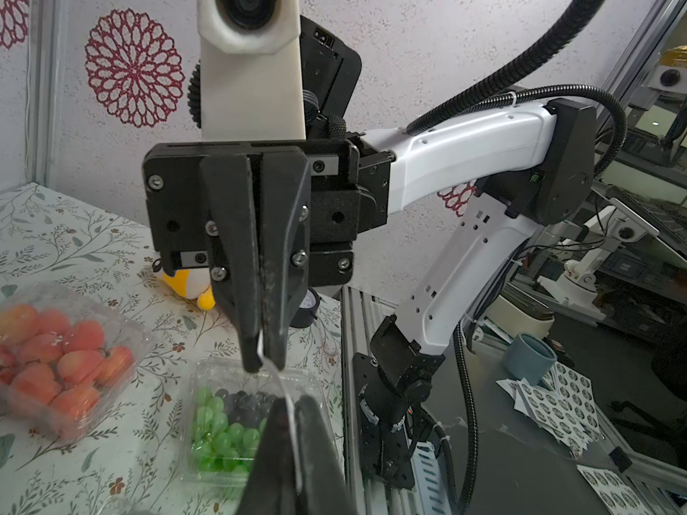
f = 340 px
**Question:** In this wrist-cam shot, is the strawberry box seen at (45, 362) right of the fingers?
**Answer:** No

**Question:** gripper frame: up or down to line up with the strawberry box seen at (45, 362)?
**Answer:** Down

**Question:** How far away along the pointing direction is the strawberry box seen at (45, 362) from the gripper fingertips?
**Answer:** About 19.1 centimetres

